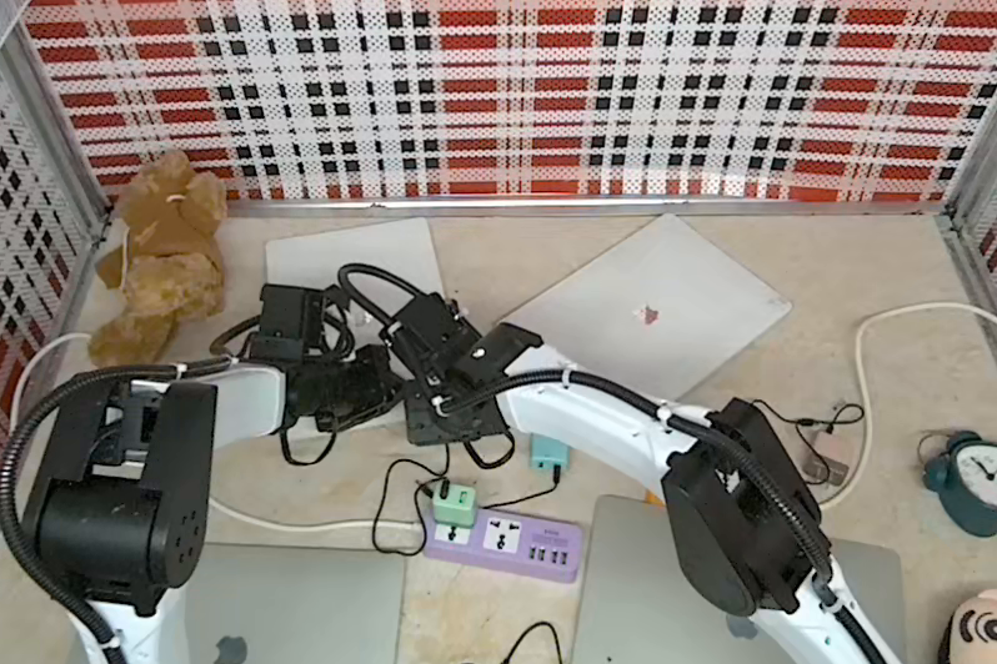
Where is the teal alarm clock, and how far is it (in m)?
(977, 483), 0.928 m
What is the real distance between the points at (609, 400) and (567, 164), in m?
0.642
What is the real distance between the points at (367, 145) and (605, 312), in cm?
38.8
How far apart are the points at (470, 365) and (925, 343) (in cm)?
62.0
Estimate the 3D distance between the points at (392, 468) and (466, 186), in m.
0.479
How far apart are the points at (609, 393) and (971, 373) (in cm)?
60.7
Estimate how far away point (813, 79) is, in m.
1.140
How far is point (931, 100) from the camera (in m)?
1.155
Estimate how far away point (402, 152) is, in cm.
124.1
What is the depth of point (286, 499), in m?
0.968
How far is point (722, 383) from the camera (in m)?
1.051
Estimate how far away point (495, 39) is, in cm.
109.3
